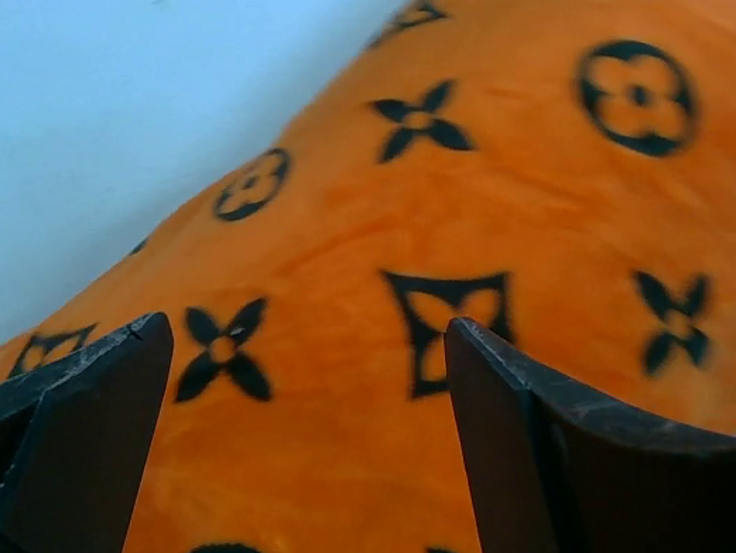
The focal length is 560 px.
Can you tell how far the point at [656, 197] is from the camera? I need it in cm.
25.5 cm

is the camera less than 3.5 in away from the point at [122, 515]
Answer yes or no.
No

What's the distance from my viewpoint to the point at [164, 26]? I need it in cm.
44.4 cm

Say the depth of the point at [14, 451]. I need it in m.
0.075 m

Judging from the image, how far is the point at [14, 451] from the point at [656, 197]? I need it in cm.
26.1 cm

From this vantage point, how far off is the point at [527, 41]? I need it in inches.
10.5 in

